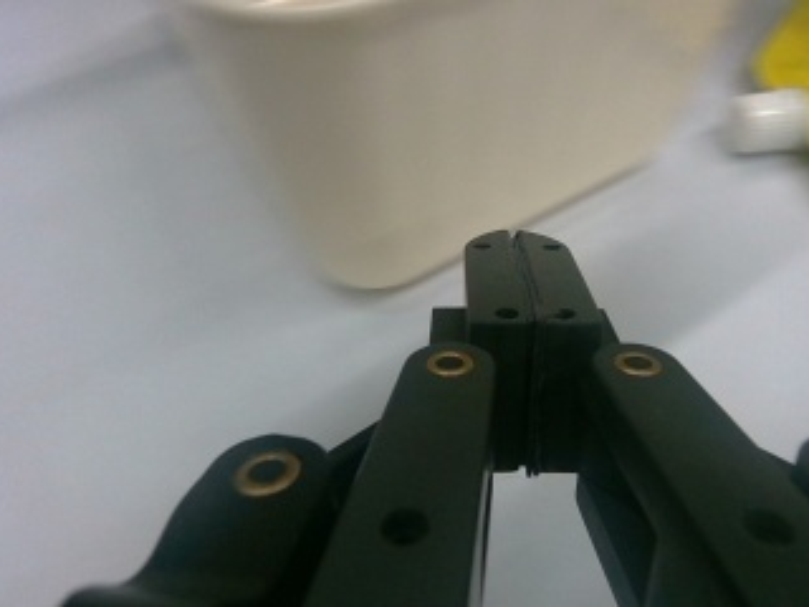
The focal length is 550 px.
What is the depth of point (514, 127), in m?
0.138
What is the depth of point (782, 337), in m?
0.156
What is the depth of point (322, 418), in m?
0.143
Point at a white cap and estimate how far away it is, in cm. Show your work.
Location: (769, 120)
Edge pixels: (768, 92), (772, 150)
Apparent size = √((772 − 768)² + (150 − 92)²) = 58 px
True size ≈ 2.0 cm
Distance = focal length × true size ÷ apparent size = 550 × 2.0 ÷ 58 = 19.0 cm
